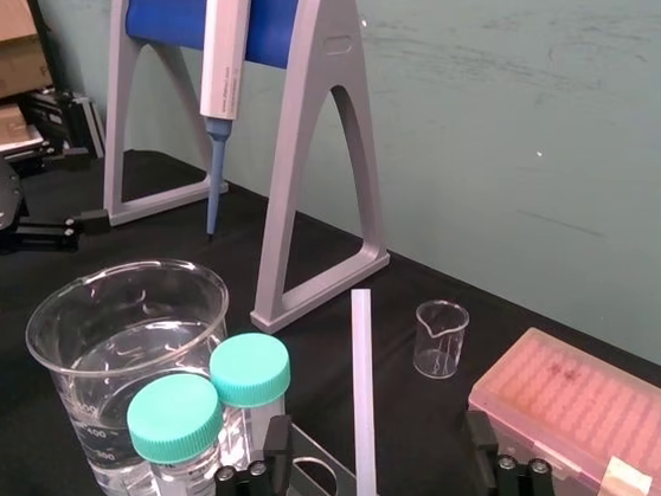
Question: What's the camera's distance to the point at <621, 301>?
[A] 49.4in
[B] 12.0in
[C] 100.0in
[D] 24.4in
Answer: [D]

Question: The point at <521, 230> is how far from the camera?
[A] 80.2in
[B] 27.0in
[C] 46.5in
Answer: [B]

Question: Quick sanity check: the rod seen at <361, 404> more than 2.7in out from the camera?
[A] Yes
[B] No
Answer: [A]

Question: From the camera's point of view, is the point at <30, 394> more than 26in away?
[A] No
[B] Yes
Answer: [A]

Question: Between the point at <30, 394> and the rod seen at <361, 404>, how far is it?
[A] 11.9in
[B] 6.5in
[C] 21.9in
[D] 3.5in
Answer: [A]

Question: In this picture, how far from the camera is the point at <56, 19>?
[A] 140.9in
[B] 92.4in
[C] 60.6in
Answer: [C]

Question: How far from the point at <56, 19> is the point at <521, 230>?
[A] 226.4in
[B] 62.9in
[C] 33.1in
[D] 119.3in
Answer: [B]

Question: Say the depth of the point at <185, 353>.
[A] 23.5in
[B] 8.3in
[C] 16.7in
[D] 11.8in
Answer: [B]

